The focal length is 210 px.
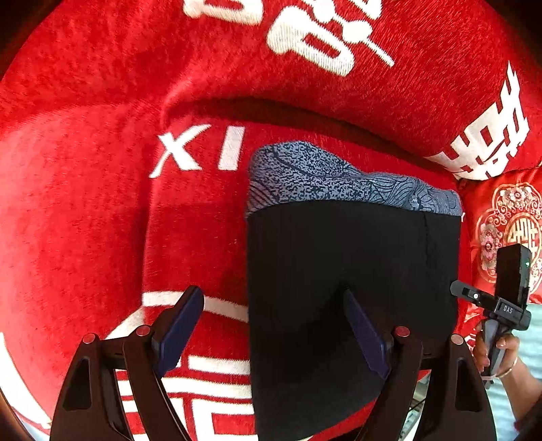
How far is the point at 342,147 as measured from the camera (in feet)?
0.72

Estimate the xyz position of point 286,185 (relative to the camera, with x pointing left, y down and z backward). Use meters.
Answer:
(-0.009, -0.029, -0.135)

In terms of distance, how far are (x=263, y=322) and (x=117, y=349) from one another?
0.09 metres

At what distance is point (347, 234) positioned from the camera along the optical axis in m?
0.14

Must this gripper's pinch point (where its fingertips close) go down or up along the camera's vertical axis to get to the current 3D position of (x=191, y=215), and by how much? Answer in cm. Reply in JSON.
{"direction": "up", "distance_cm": 4.6}

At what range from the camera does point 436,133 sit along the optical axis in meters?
0.19

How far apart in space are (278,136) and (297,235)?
119 mm

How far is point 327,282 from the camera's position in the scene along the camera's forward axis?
12.5cm

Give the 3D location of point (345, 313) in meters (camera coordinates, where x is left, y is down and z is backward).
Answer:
(-0.045, 0.052, -0.116)

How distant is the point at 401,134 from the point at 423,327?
21.4cm

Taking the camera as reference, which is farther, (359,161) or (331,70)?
(359,161)

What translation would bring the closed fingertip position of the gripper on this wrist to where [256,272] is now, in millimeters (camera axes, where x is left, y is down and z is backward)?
(9, -8, 2)

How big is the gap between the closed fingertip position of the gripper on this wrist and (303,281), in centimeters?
2.1

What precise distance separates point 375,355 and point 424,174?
34.3cm

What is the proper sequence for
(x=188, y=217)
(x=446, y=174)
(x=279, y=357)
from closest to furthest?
(x=279, y=357) < (x=188, y=217) < (x=446, y=174)

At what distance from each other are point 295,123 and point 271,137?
33mm

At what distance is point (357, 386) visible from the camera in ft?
0.36

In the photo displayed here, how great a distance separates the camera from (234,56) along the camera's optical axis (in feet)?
0.38

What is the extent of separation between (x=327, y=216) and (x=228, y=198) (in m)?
0.09

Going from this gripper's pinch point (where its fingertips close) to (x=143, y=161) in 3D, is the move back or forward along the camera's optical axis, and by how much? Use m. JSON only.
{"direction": "forward", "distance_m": 0.033}

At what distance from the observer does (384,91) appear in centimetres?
14.1

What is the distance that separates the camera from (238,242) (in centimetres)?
17.5

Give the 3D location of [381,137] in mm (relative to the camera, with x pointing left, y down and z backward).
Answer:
(-143, -121, -230)

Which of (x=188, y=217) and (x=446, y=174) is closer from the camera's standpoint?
(x=188, y=217)

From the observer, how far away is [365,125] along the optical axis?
19.8 centimetres

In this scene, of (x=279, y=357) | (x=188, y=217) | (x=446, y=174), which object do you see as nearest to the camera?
(x=279, y=357)

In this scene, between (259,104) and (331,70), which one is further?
(259,104)
